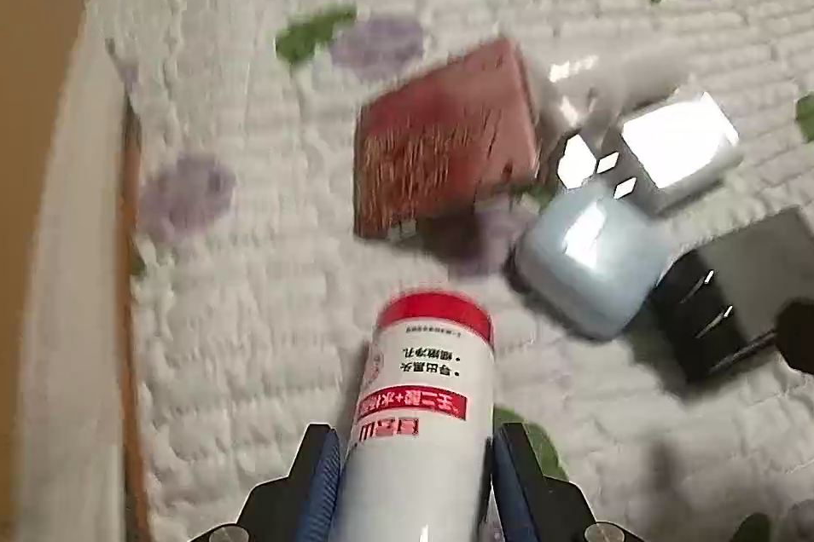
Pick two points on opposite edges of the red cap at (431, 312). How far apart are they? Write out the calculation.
True size ≈ 2.8 cm
Edges: (386, 305), (490, 322)
Size in pixels = √((490 - 386)² + (322 - 305)²) = 105 px
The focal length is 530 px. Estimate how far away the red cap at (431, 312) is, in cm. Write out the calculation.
Depth = focal length · true size / size in pixels = 530 · 2.8 / 105 = 14.1 cm
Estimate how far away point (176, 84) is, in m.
0.21
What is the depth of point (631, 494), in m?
0.13
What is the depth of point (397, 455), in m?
0.11
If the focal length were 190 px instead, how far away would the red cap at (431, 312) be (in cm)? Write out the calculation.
Depth = focal length · true size / size in pixels = 190 · 2.8 / 105 = 5.1 cm
